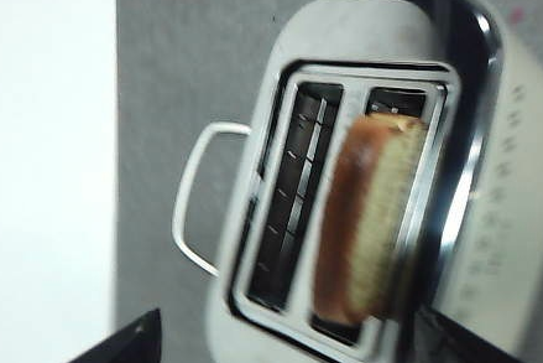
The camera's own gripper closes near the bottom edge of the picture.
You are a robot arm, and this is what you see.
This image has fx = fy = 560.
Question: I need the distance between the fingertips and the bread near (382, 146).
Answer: 16.6 cm

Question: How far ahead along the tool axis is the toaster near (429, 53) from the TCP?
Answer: 20.1 cm

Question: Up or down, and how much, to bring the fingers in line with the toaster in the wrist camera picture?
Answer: 4.6 cm up

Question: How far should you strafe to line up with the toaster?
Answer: 7.3 cm to the right

